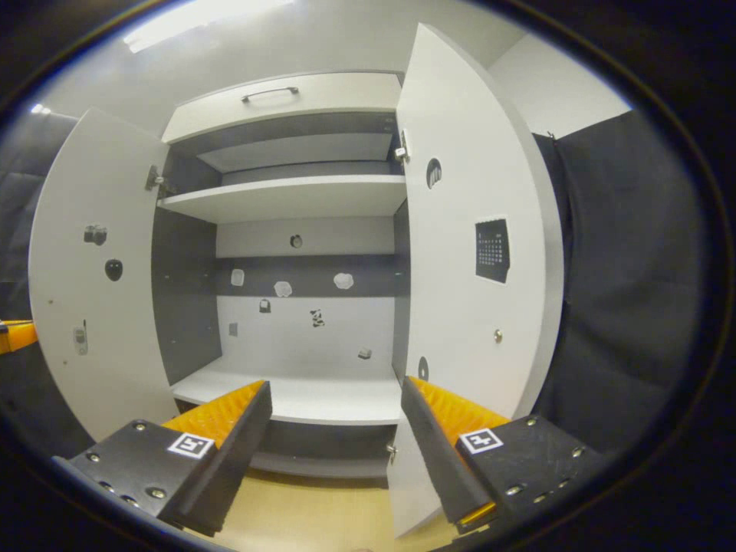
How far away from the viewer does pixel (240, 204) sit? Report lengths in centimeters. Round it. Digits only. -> 43
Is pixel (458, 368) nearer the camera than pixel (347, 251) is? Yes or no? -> Yes
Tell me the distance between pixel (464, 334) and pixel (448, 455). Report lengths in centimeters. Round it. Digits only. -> 14
